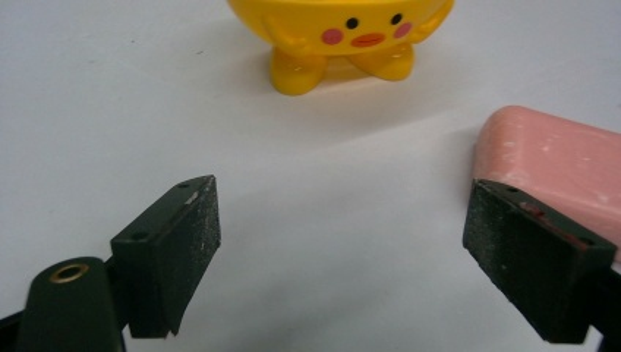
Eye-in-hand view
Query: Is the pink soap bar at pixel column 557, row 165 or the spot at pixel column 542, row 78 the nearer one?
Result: The pink soap bar at pixel column 557, row 165.
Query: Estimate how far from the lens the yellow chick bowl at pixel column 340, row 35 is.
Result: 143mm.
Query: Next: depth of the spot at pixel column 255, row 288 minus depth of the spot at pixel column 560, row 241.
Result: 62mm.
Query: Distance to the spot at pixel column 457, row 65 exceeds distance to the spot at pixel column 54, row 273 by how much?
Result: 142mm.
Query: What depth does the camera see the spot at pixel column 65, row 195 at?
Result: 142mm.
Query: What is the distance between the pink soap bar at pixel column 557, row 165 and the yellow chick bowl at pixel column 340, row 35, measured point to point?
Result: 105mm.
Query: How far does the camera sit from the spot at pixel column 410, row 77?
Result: 195mm.
